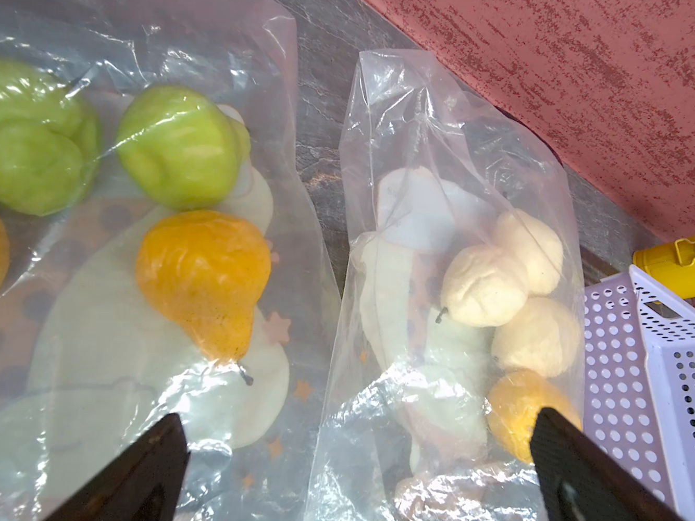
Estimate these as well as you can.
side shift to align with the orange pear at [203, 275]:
left: 3.3 inches
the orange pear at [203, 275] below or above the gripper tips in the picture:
above
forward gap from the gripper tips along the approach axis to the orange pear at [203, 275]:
3.9 inches
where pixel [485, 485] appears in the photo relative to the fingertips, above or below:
below
